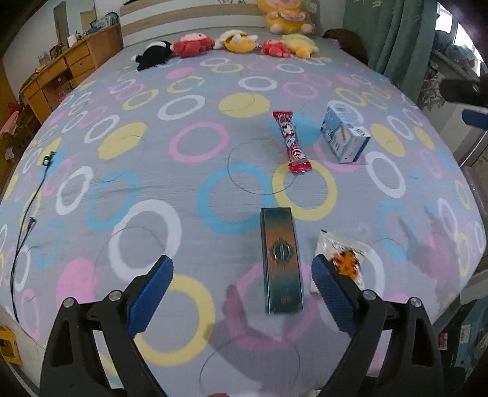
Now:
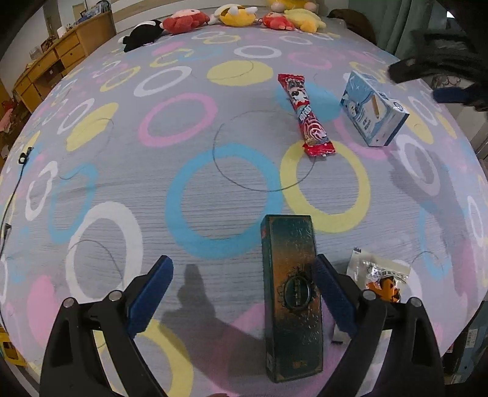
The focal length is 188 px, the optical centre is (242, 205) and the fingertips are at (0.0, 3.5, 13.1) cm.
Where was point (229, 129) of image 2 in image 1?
[238, 152]
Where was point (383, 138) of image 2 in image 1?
[351, 156]
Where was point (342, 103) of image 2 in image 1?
[322, 130]
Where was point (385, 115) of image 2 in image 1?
[349, 140]
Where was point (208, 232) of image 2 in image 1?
[226, 219]
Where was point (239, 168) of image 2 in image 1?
[245, 179]
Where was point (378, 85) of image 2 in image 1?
[347, 116]
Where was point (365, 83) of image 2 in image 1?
[337, 116]
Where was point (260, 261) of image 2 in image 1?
[259, 236]
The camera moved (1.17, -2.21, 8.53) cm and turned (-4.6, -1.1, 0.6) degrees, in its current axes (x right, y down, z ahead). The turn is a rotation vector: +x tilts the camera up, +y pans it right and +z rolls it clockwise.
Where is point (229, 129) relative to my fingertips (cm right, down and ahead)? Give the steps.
Match in image 1: (238, 152)
Lens distortion: small
Corrected for the turn = (238, 152) rotated by (4.6, 1.1, -0.6) degrees = (241, 135)
Parallax in x = 241 - 229 = 12 px
Pixels from centre = 241 - 242 = -1 px
Depth = (focal length * move right - pixels from centre * move ahead) / parallax = (188 * 1.17 - (-1) * 8.53) / 12 = (219.96 - (-8.53)) / 12 = 228.49 / 12 = 19.0 cm
Right of the camera ≈ -1.4 cm
Down from the camera ≈ -8.2 cm
Offset = (right, down, depth) - fingertips = (-1.4, -8.2, 19.0) - (0.0, 3.5, 13.1) = (-1.4, -11.7, 5.9) cm
Between the fingers? no
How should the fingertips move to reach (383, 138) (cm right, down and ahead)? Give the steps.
Match in image 1: (351, 156)
Lens distortion: too large to triangulate
Depth by eye ≈ 17.1 cm
Right of the camera ≈ 17.4 cm
Down from the camera ≈ -8.3 cm
Offset = (right, down, depth) - fingertips = (17.4, -8.3, 17.1) - (0.0, 3.5, 13.1) = (17.4, -11.8, 4.0) cm
Between the fingers? no
